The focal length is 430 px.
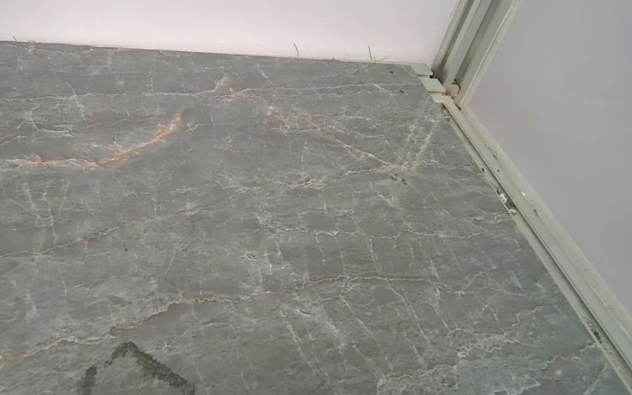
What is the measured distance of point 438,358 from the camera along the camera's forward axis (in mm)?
223

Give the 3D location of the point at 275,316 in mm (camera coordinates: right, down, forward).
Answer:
(-21, 56, 214)

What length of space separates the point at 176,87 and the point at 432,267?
0.747 feet

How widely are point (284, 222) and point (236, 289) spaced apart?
0.187ft

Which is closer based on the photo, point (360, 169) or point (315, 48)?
point (360, 169)

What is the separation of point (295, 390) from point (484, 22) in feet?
1.28

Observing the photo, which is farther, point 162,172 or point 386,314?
point 162,172

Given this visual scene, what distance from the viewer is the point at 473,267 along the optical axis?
0.27 meters

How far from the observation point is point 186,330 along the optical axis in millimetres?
195

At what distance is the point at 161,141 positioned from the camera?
0.29 m

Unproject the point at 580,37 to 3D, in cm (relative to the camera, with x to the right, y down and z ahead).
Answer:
(18.9, -10.9, 38.7)

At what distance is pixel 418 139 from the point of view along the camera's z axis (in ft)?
1.18

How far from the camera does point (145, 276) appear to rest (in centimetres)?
20.9

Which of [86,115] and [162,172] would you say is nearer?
[162,172]

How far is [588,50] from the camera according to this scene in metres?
0.38

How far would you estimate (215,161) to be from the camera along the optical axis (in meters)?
0.29

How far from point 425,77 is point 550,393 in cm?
32.2
